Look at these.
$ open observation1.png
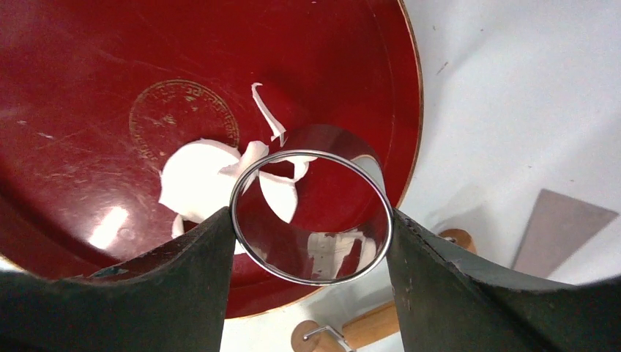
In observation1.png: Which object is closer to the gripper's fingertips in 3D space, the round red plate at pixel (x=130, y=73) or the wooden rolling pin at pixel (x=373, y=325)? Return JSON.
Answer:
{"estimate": "round red plate"}
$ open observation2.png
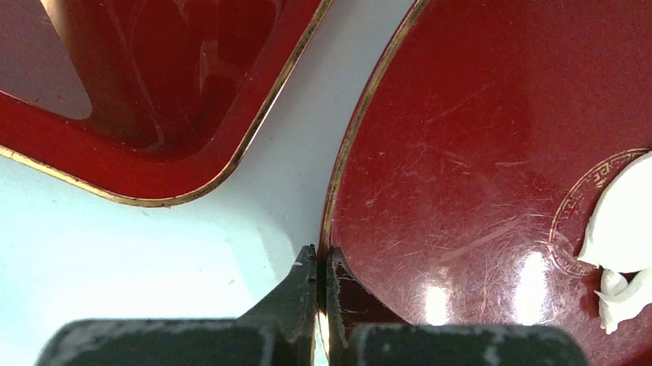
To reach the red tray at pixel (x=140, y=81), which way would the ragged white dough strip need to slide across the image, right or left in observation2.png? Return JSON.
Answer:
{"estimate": "left"}
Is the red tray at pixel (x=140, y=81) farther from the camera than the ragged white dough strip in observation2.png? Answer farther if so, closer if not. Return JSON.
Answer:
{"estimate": "closer"}
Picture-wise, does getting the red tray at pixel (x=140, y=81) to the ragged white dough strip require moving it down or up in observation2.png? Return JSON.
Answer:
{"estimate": "down"}
